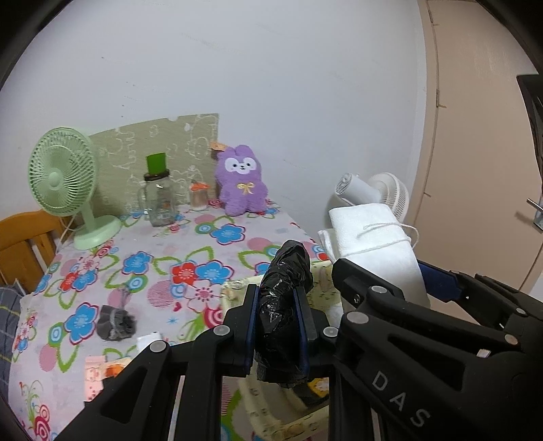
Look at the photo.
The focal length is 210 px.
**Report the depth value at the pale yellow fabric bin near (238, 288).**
about 206 millimeters

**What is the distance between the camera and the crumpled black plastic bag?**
about 96 millimeters

